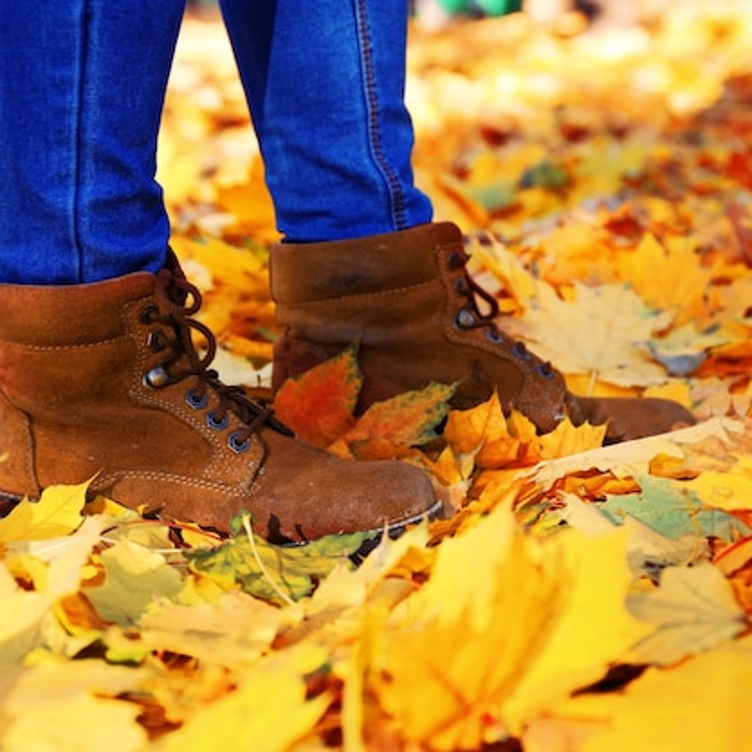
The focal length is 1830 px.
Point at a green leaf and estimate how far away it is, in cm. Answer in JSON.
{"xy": [273, 563], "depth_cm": 99.6}
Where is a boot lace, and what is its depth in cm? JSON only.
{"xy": [195, 361], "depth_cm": 110.0}
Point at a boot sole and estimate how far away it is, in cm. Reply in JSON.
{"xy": [6, 502], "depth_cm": 109.5}
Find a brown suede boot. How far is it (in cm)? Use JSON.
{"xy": [157, 417], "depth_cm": 108.1}
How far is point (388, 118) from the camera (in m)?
1.186
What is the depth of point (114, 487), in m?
1.087
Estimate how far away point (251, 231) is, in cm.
176.4
